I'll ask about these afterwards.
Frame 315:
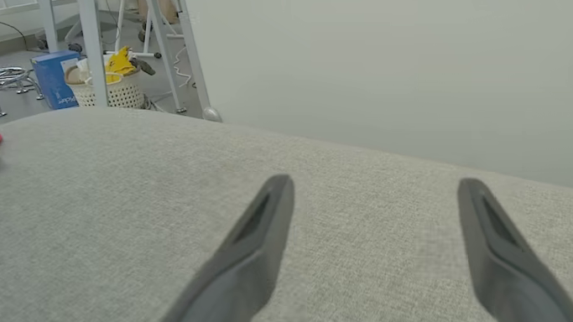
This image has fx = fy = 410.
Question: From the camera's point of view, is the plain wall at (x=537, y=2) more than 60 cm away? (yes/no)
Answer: no

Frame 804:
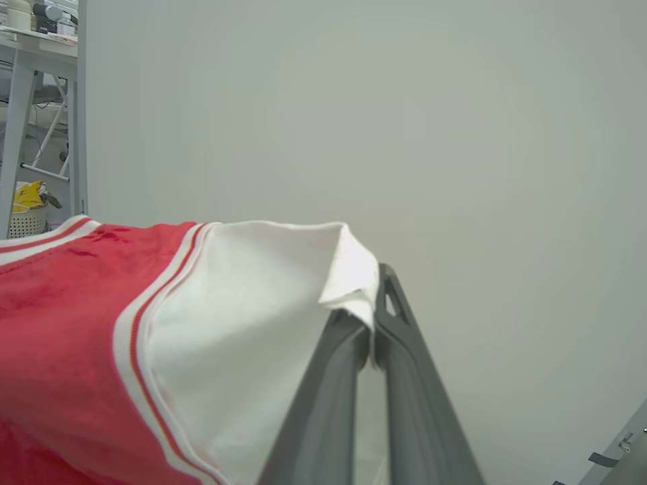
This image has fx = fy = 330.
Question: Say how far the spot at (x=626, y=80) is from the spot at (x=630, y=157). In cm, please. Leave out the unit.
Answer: 9.7

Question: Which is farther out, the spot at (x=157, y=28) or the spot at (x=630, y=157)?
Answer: spot at (x=157, y=28)

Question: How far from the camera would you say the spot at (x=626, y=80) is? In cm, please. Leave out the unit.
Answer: 36.4

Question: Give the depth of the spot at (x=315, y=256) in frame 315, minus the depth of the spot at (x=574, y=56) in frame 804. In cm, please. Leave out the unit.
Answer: -15.2

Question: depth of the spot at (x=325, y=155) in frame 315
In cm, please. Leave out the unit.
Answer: 35.3

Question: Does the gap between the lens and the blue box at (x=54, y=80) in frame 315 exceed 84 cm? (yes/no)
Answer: yes

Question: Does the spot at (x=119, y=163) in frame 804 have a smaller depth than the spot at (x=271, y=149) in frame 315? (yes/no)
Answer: no

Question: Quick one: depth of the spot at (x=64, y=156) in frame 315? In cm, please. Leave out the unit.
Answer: 40.1

